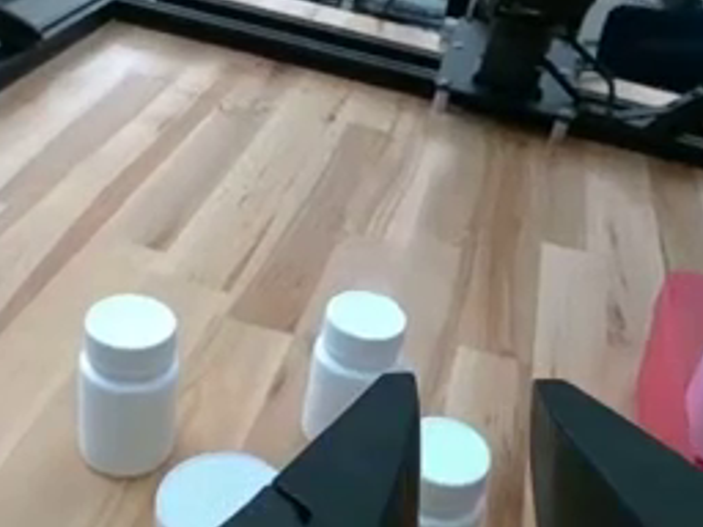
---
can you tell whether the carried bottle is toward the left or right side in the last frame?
left
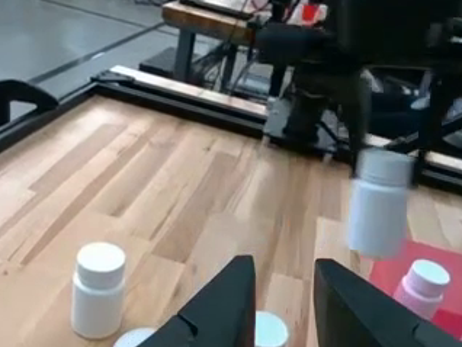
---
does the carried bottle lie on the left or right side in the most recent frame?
right
